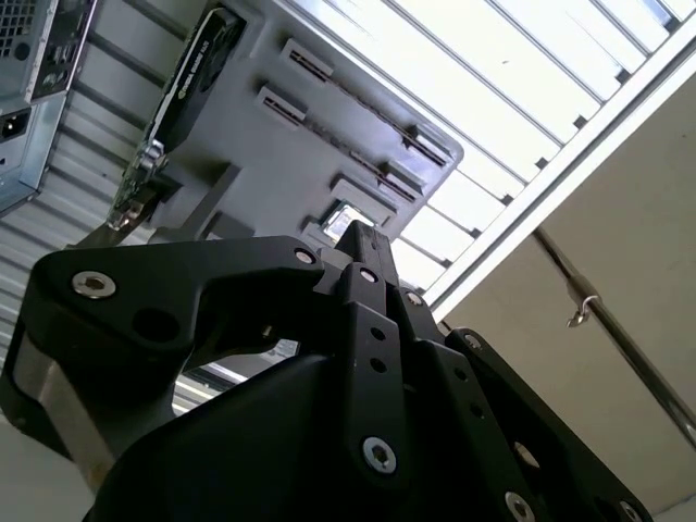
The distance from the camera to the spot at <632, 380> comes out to 161.6 cm.
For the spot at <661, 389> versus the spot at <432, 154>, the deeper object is the spot at <661, 389>.
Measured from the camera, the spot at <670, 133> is 112.9 cm away.
